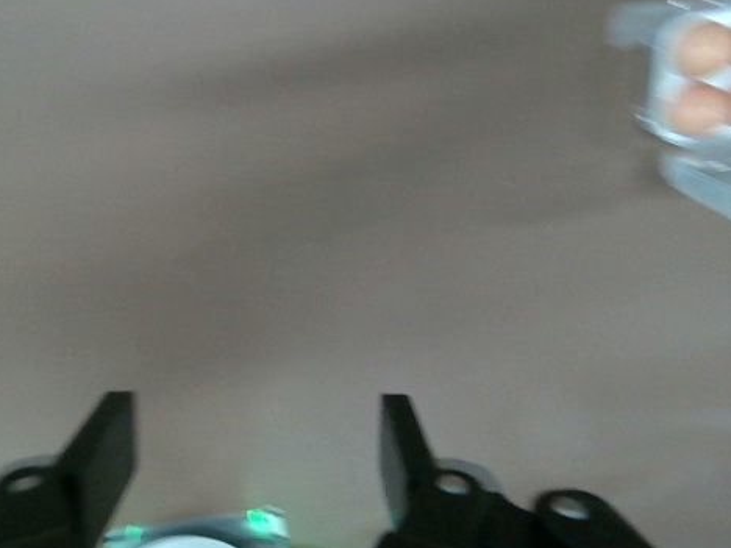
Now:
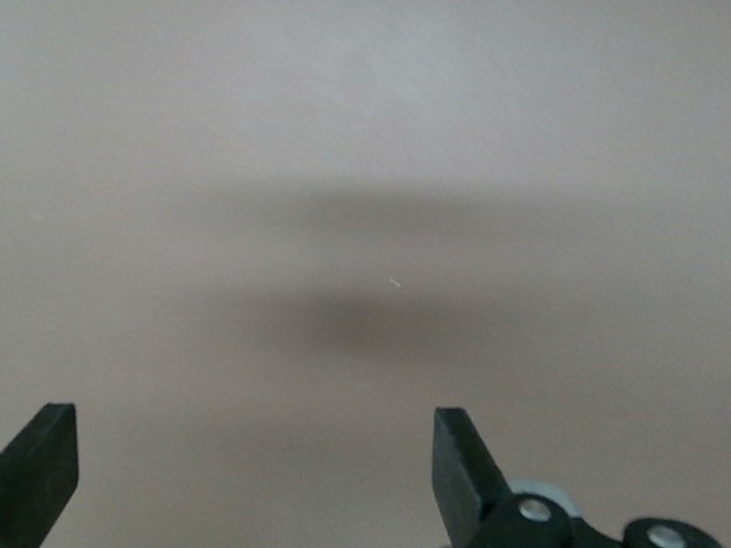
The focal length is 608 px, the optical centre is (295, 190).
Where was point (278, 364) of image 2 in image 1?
[118, 26]
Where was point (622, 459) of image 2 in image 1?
[452, 23]
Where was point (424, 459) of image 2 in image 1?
[280, 78]
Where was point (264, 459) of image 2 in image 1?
[137, 126]
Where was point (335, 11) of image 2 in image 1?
out of view
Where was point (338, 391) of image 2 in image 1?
[183, 35]
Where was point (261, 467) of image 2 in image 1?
[136, 134]
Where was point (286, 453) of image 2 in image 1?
[155, 113]
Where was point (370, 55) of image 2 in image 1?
out of view
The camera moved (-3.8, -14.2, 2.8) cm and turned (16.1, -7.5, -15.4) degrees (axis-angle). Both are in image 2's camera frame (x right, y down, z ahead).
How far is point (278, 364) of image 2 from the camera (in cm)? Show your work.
In image 1: (118, 26)
Lens distortion: small
Without the rotation = (118, 26) rotated by (-16.1, 7.5, 15.4) degrees = (231, 173)
Disparity in y = 173 − 364 = -191 px
Pixels from centre = 173 − 190 = -17 px
Depth = (focal length × move down − pixels from centre × move ahead) / disparity = (608 × (-14.2) − (-17) × 2.8) / (-191) = (-8633.6 − (-47.6)) / (-191) = -8586 / (-191) = 45.0 cm
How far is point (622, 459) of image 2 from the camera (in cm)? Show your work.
In image 1: (452, 23)
Lens distortion: small
Without the rotation = (452, 23) rotated by (-16.1, 7.5, 15.4) degrees = (552, 251)
Disparity in y = 251 − 459 = -208 px
Pixels from centre = 251 − 190 = 61 px
Depth = (focal length × move down − pixels from centre × move ahead) / disparity = (608 × (-14.2) − 61 × 2.8) / (-208) = (-8633.6 − 170.8) / (-208) = -8804.4 / (-208) = 42.3 cm
